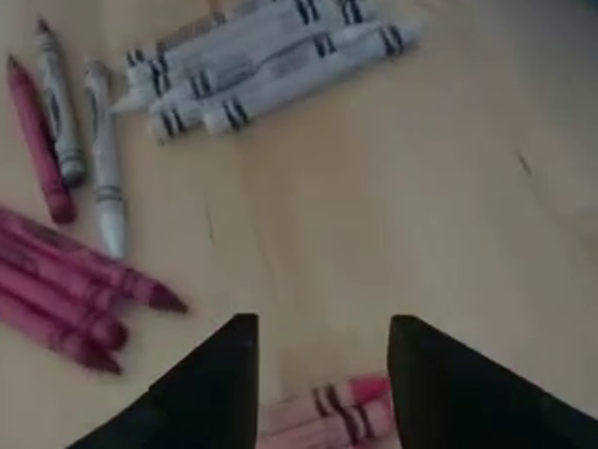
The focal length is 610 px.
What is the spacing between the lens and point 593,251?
174 mm

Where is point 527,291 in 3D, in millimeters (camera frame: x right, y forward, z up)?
(63, 173, -19)

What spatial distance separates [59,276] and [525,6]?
7.28 inches

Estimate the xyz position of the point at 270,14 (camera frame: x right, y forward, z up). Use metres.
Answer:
(-0.011, 0.231, 0.079)

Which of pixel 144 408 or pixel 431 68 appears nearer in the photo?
pixel 144 408

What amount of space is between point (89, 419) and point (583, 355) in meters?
0.141

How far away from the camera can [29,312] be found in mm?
193

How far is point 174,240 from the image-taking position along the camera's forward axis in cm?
20.3

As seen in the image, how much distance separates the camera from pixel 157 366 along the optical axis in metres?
0.183

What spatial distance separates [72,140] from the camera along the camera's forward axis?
0.227 meters

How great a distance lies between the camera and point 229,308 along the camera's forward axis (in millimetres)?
188

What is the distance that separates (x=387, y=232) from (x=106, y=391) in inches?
3.88

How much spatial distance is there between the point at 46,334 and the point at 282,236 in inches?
3.18

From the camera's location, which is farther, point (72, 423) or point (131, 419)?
point (72, 423)

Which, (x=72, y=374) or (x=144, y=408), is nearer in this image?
(x=144, y=408)

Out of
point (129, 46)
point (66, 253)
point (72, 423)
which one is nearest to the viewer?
point (72, 423)

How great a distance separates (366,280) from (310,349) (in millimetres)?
27

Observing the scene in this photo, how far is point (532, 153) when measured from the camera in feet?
0.631

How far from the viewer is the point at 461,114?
0.204 meters

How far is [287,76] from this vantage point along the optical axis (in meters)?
0.218

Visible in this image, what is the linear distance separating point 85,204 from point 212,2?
0.100 m

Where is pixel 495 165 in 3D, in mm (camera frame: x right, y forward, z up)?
(61, 193, 18)

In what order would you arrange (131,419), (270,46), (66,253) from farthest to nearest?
(270,46) > (66,253) > (131,419)
